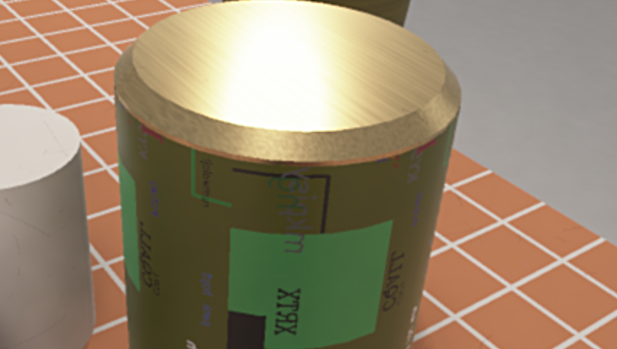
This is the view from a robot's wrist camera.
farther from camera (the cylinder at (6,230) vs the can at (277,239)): cylinder
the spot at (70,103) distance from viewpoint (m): 0.37
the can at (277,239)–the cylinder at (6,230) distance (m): 0.09
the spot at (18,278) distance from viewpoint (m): 0.21
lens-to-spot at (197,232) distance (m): 0.15
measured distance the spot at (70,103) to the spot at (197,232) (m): 0.24
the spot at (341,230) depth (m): 0.15
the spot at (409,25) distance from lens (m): 2.69
